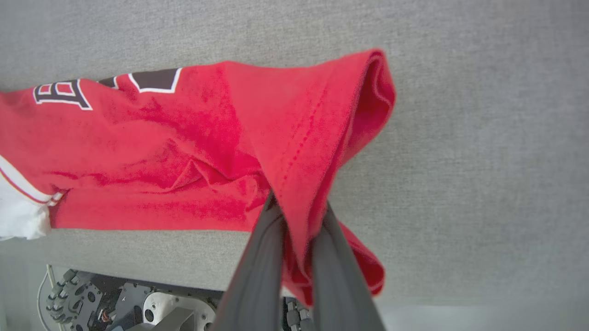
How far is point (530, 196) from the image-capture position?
0.435 ft

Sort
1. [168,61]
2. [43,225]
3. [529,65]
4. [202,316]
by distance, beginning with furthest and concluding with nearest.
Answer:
[202,316] → [43,225] → [168,61] → [529,65]

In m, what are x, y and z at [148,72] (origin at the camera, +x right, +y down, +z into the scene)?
(-0.109, -0.068, 0.168)

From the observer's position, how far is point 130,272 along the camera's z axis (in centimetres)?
21.4

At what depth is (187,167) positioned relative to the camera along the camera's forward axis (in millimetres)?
166

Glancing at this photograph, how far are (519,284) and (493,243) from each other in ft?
0.117

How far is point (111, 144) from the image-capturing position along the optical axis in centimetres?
17.7

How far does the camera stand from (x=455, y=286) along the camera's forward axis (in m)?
0.148

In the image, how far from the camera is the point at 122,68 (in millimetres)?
178

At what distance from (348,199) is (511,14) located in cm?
15.1

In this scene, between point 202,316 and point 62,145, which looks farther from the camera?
point 202,316

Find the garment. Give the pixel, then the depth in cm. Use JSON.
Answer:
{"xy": [193, 152], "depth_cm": 15.7}

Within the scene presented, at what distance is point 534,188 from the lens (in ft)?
0.433

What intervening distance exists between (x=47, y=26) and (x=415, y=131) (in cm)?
33.2

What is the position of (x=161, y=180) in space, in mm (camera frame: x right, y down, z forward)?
(-104, 14, 176)

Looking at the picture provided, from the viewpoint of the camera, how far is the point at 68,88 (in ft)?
0.582

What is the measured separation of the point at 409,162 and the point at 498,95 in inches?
2.56

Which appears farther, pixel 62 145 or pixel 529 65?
pixel 62 145
